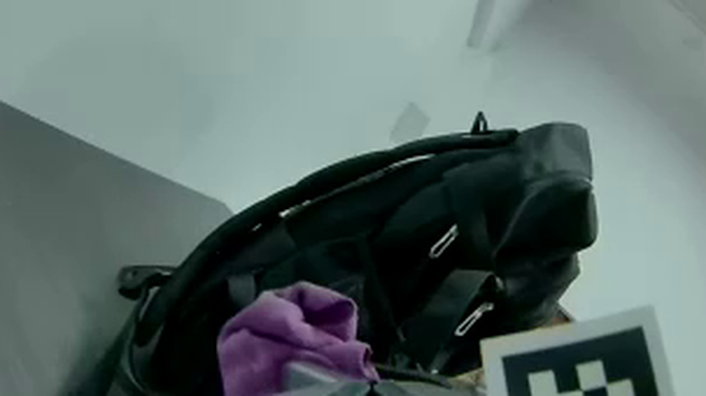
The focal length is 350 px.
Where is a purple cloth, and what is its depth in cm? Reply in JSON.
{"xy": [306, 324], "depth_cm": 20.1}
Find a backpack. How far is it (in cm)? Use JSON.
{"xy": [455, 238], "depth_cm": 28.0}
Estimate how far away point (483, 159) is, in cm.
31.1
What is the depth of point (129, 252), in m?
0.392
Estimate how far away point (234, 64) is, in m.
0.684
